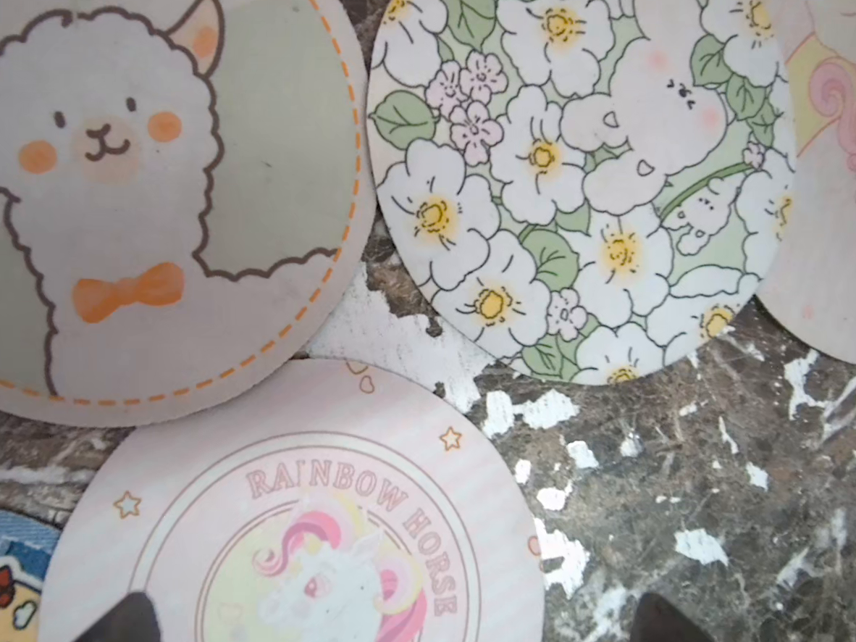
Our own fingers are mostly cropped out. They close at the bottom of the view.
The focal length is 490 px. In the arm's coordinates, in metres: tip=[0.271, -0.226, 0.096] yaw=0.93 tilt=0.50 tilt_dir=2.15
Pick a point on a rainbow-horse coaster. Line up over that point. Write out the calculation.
Rainbow-horse coaster: pixel (313, 502)
Going straight down, the gripper lands at: (353, 488)
Error right in the image ≈ -0.014 m
Error up in the image ≈ -0.004 m
Image right, in the arm's axes = (cos(yaw), sin(yaw)) = (cos(0.93), sin(0.93)) = (0.598, 0.802)
Image up, in the arm's axes = (-sin(yaw), cos(yaw)) = (-0.802, 0.598)
Move = error right × image right + error up × image up = -0.014 × (0.598, 0.802) + (-0.004) × (-0.802, 0.598) = (-0.005, -0.014) m
Target = tip + move = (0.271, -0.226) + (-0.005, -0.014) = (0.266, -0.240) m
Length of the move = √((-0.005)² + (-0.014)²) = 0.015 m
Lined up to begin with (within 0.02 m)? 0.015 < 0.02, so yes
